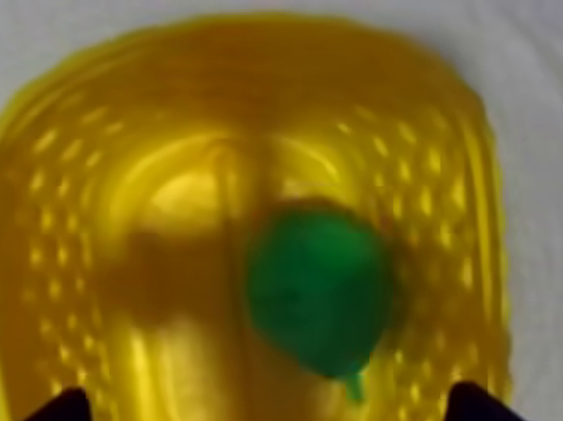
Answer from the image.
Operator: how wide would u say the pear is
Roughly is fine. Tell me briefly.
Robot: Somewhere near 7 cm.
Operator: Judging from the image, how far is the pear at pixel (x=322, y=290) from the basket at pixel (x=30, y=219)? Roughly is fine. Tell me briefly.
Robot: 13 cm or so.
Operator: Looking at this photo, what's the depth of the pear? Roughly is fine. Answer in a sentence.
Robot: The pear sits about 26 cm away.
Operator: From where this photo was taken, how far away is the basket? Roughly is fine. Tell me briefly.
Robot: 20 cm or so.
